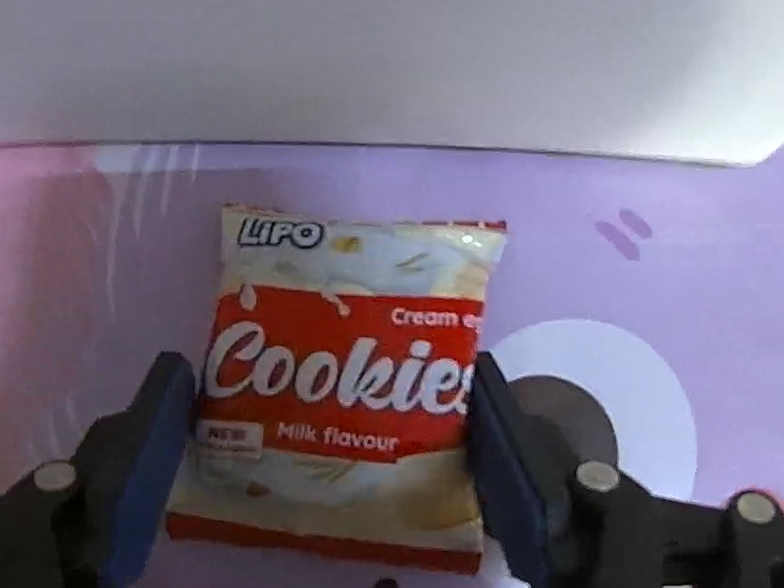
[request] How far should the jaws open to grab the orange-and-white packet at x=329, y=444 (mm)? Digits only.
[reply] 55
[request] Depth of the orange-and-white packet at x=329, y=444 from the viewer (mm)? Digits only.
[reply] 107
